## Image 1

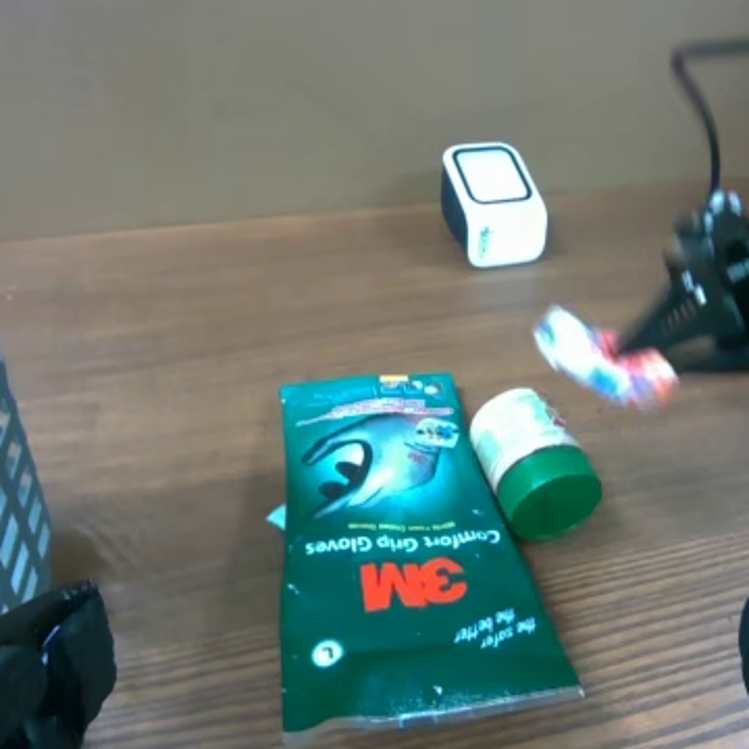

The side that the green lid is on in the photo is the right.
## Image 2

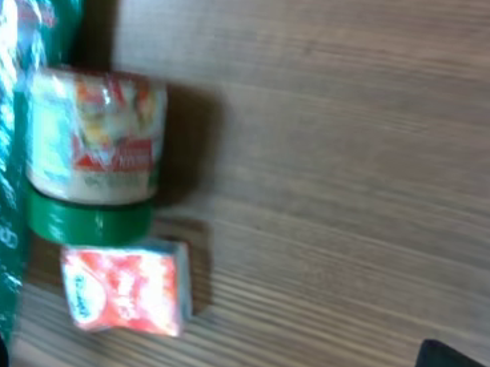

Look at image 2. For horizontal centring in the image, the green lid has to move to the right.
